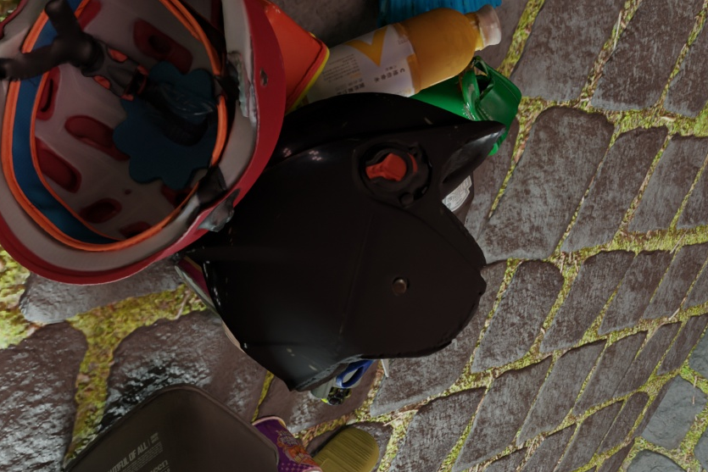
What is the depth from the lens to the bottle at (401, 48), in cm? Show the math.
Edge pixels: (306, 93), (500, 28)
Physical size across the line of sight ~ 19.1 cm
Size in the image = sqrt((500 - 306)**2 + (93 - 28)**2) = 205 px
Focal length ~ 780 px
Distance = focal length * physical size / size in the image = 780 * 19.1 / 205 = 72.7 cm
